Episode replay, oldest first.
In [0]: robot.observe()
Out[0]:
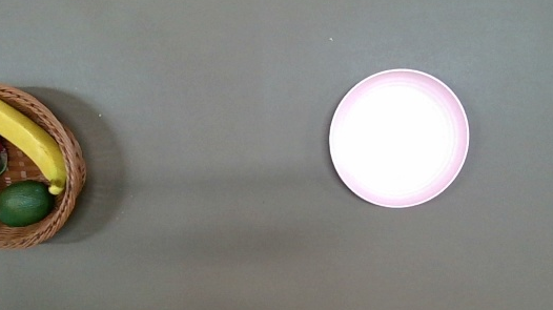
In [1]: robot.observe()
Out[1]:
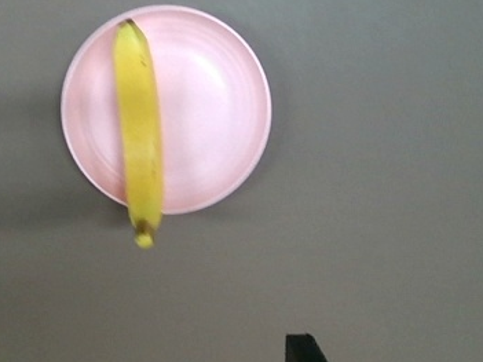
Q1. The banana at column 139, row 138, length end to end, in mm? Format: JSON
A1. {"estimate_mm": 204}

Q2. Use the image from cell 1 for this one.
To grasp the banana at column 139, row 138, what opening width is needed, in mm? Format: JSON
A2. {"estimate_mm": 35}

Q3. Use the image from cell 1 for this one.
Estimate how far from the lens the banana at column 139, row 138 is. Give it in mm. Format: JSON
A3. {"estimate_mm": 477}

